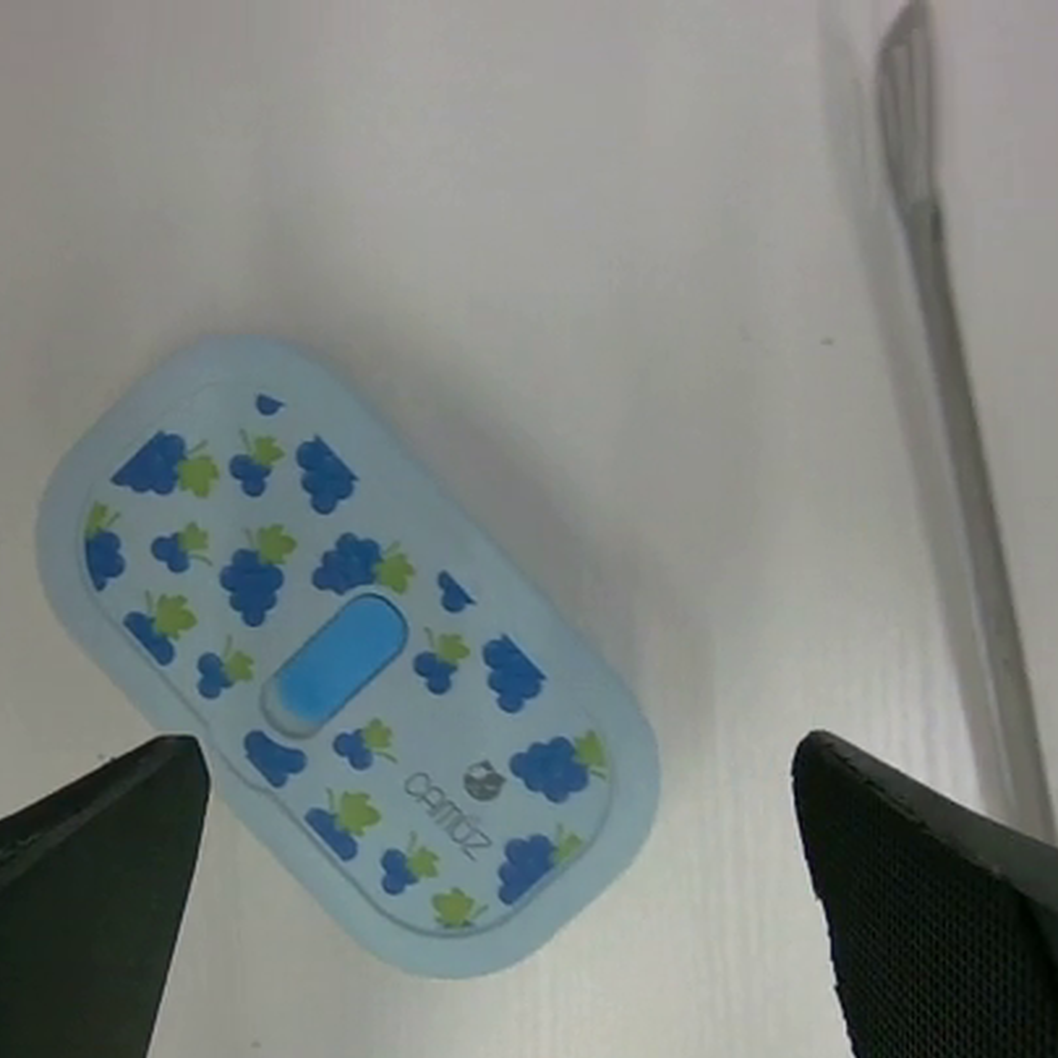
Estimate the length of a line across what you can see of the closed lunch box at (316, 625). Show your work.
Actual size ≈ 18.8 cm
Opposite edges: (115, 408), (580, 910)
Size in the image = √((580 - 115)² + (910 - 408)²) = 684 px
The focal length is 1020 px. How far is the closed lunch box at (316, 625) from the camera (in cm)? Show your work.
Depth = focal length × actual size / size in the image = 1020 × 18.8 / 684 = 28.0 cm
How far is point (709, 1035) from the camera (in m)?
0.33
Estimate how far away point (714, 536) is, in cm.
31.7
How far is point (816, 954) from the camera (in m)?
0.32
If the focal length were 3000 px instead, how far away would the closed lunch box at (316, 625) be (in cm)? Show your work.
Depth = focal length × actual size / size in the image = 3000 × 18.8 / 684 = 82.5 cm
